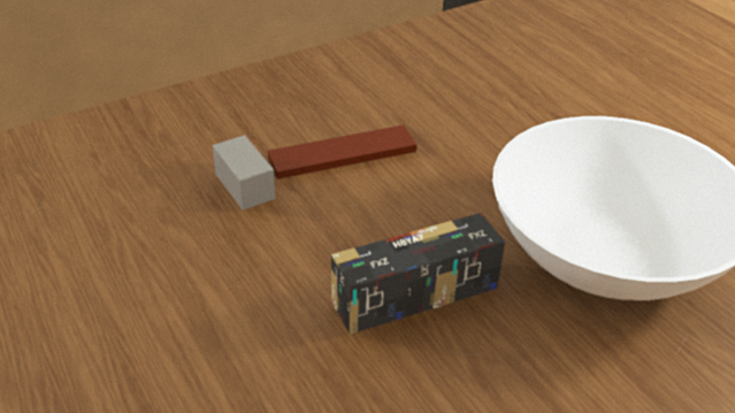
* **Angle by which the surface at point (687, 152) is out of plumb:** 19 deg
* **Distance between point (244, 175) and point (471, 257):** 180 millimetres
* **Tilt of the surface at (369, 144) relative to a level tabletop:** 0 deg
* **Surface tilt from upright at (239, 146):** 90 deg
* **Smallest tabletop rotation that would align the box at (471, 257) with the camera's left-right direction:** 24 deg
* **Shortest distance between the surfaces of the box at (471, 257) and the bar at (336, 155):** 129 millimetres
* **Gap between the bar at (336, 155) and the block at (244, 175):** 12 millimetres
